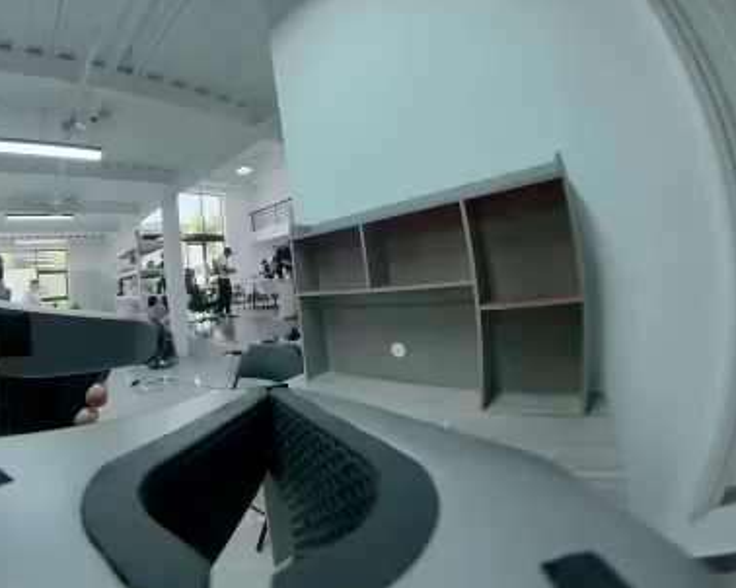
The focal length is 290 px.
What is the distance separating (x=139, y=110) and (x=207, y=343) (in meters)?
2.98

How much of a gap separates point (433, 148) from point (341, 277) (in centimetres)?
56.6

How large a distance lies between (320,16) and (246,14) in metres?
0.90

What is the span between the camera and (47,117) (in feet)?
4.24

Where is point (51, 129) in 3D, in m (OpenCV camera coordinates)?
(-2.987, -1.531, 1.451)

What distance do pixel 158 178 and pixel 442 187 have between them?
4040 mm

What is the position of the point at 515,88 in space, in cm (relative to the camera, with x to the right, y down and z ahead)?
(46.7, -55.9, 73.5)

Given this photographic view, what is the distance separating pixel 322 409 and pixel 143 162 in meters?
4.25

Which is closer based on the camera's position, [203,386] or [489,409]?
[489,409]

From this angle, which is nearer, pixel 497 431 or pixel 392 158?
pixel 497 431

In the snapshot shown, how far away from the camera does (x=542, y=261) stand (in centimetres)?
80.2

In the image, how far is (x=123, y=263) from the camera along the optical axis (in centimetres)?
371.7

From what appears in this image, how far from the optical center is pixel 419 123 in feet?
2.93

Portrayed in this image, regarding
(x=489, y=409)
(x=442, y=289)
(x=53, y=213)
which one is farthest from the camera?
(x=53, y=213)

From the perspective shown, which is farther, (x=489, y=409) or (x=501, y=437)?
(x=489, y=409)

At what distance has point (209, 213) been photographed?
3845 mm

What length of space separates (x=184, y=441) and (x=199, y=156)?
13.340 feet

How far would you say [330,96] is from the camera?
3.367 ft

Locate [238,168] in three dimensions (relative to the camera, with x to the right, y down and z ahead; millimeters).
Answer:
(-1785, -1783, 3616)

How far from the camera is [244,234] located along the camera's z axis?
4.05 metres

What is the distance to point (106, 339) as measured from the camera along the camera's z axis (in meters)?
0.10

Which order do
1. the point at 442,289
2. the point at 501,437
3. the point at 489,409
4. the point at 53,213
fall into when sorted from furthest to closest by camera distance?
1. the point at 53,213
2. the point at 442,289
3. the point at 489,409
4. the point at 501,437

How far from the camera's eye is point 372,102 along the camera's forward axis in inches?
37.38
